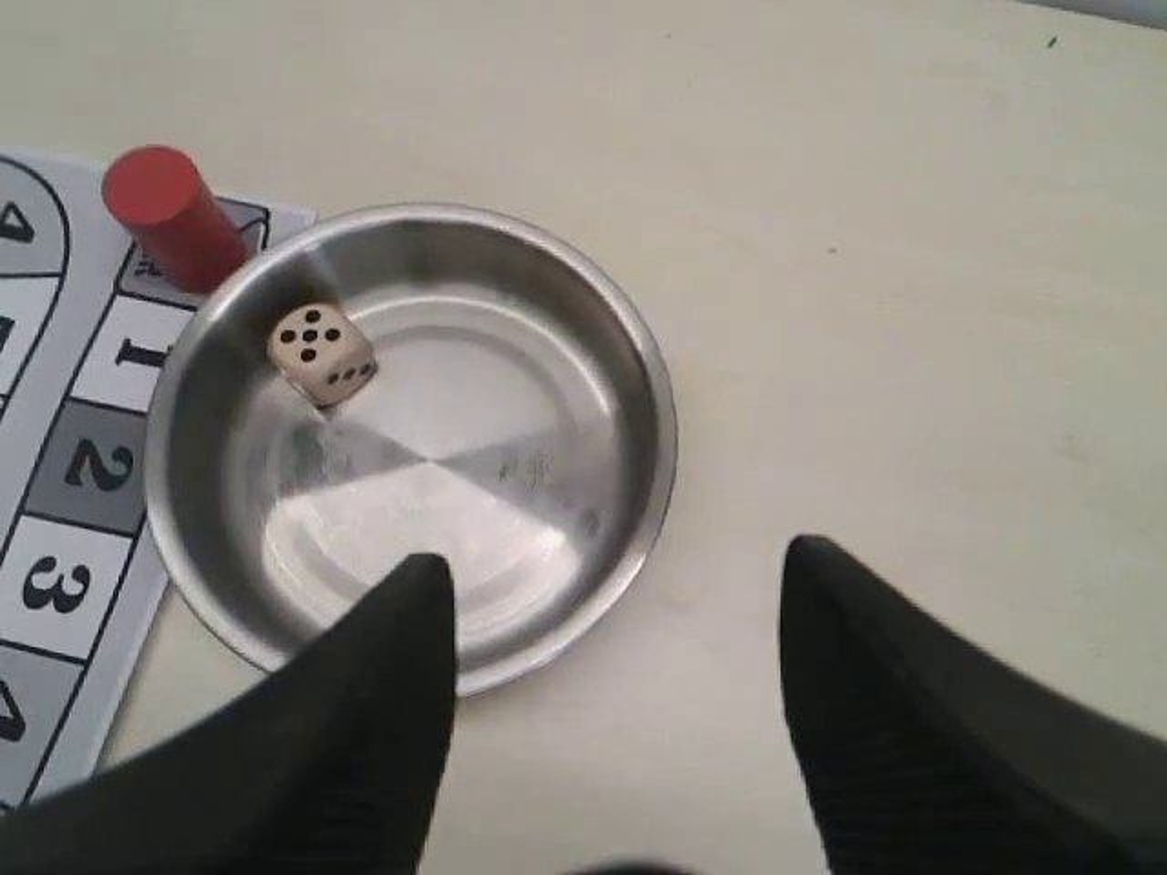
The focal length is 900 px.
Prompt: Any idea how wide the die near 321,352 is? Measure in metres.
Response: 0.039

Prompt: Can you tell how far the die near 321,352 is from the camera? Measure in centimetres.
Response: 32.9

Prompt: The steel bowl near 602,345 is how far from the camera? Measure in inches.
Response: 13.6

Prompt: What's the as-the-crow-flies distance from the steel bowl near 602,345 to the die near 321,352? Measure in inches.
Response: 4.1

